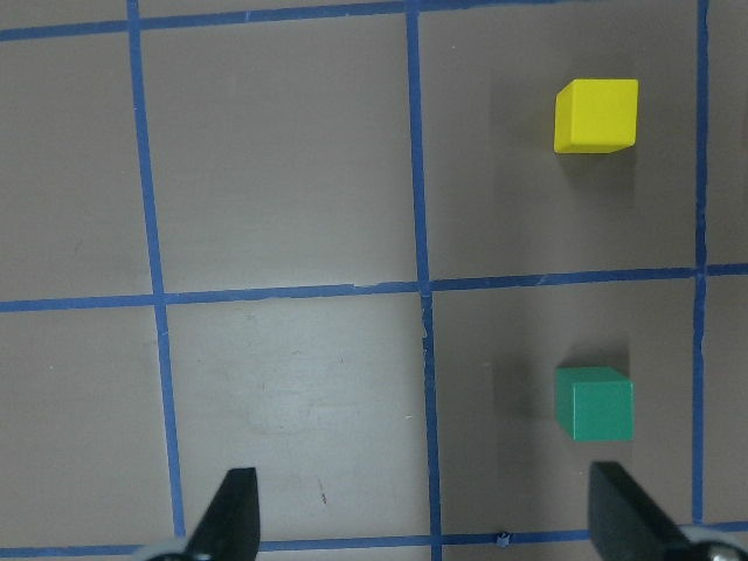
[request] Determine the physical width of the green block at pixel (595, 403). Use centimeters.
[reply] The green block at pixel (595, 403): about 6.3cm.
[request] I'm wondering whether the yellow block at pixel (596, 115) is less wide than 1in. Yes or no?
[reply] No.
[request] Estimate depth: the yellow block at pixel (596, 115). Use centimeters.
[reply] Roughly 41.7cm.
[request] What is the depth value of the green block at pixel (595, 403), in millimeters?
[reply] 437mm.
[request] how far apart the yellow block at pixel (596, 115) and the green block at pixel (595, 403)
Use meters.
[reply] My estimate is 0.228m.
